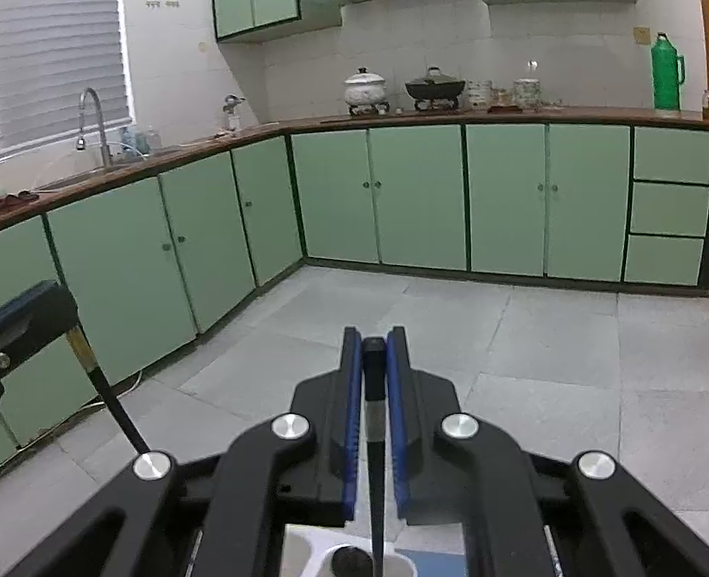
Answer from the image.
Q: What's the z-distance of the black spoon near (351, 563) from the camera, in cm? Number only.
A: 30.0
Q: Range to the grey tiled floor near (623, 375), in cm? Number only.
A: 128.7
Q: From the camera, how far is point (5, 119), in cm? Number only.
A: 136.2
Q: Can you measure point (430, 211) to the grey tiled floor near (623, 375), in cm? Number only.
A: 115.0
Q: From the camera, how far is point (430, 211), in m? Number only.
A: 2.033
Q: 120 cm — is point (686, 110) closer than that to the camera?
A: no
